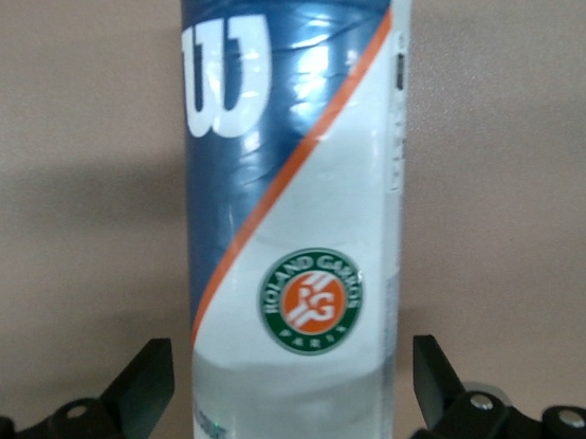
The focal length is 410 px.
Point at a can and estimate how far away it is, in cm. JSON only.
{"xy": [295, 25], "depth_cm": 9.8}
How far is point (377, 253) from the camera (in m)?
0.114
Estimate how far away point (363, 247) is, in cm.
11.1
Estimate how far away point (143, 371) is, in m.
0.125
